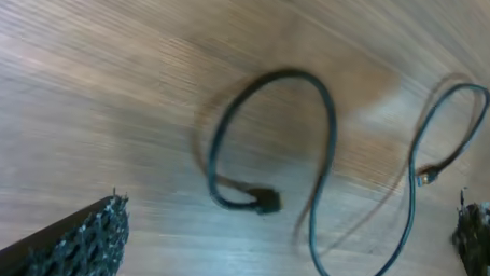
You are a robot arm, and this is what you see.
end effector lateral offset to the plug located at [267, 203]: 0.025 m left
end effector advance needed to reach the plug located at [267, 203]: 0.152 m
